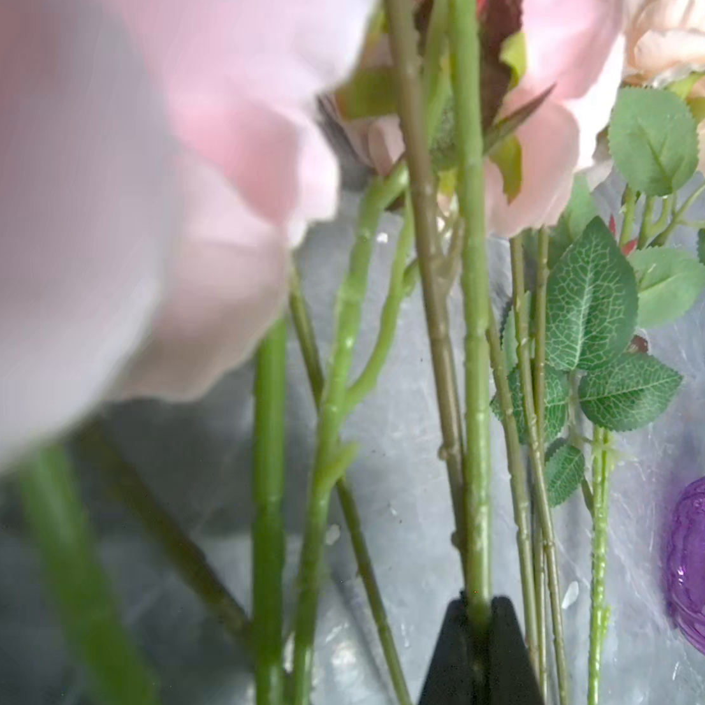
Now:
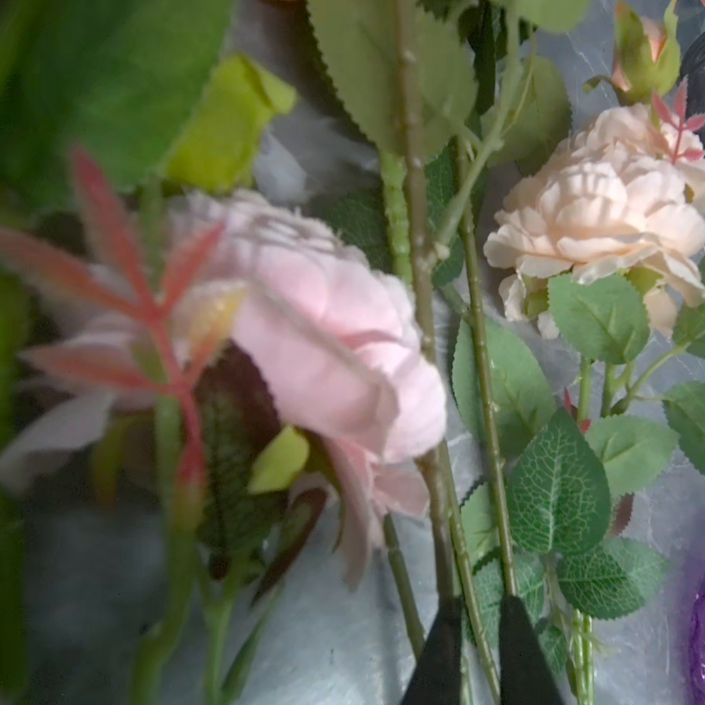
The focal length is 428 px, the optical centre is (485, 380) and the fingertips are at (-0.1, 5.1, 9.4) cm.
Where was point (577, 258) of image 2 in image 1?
[650, 66]
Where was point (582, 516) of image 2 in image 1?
[611, 322]
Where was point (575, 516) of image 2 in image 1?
[604, 323]
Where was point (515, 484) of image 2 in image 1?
[550, 294]
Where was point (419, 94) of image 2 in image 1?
out of view
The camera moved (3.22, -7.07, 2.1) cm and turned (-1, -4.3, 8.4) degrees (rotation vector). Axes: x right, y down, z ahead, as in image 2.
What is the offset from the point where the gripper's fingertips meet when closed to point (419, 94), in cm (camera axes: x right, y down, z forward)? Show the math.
Match in image 1: out of view, so can't triangulate
Depth by eye ≈ 10.9 cm
Right of the camera ≈ -1.7 cm
Down from the camera ≈ -6.8 cm
Offset = (right, down, depth) - fingertips = (-1.7, -6.8, 10.9) - (-0.1, 5.1, 9.4) = (-1.6, -11.9, 1.5) cm
If I closed now, would that point be between the fingertips? no
